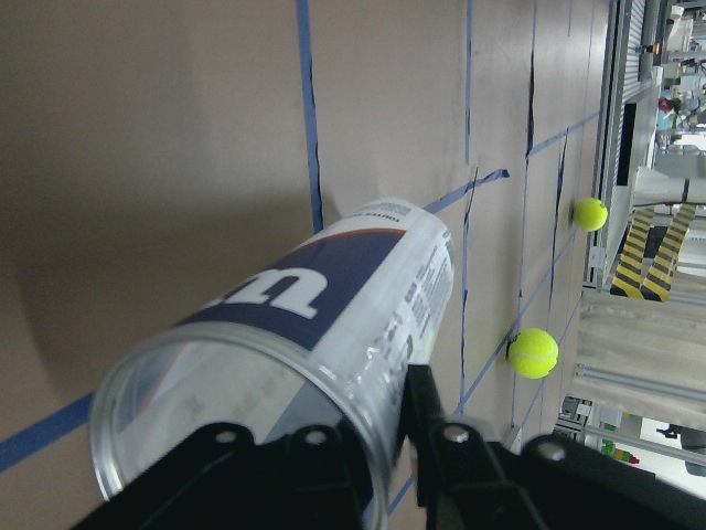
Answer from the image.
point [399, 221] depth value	9.2 inches
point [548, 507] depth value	3.1 inches
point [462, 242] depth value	19.9 inches
